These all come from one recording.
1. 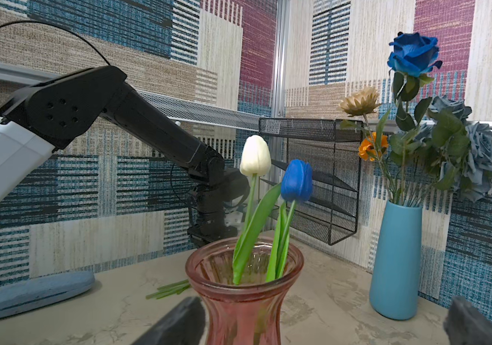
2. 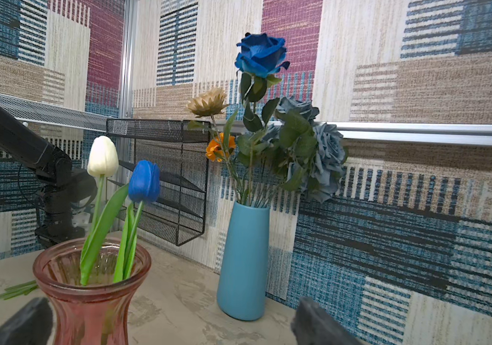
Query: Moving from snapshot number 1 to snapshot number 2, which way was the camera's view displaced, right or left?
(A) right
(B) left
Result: (A)
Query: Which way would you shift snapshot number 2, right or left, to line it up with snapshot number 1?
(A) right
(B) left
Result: (A)
